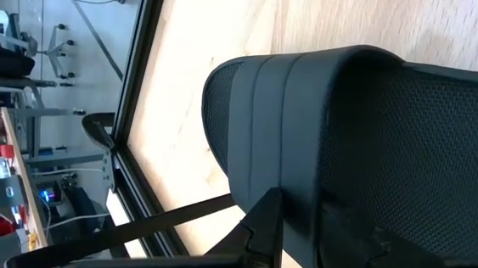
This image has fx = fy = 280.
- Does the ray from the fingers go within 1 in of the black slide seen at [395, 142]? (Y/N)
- N
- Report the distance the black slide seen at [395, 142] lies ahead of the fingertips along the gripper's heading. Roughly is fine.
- 0.03 m ahead.
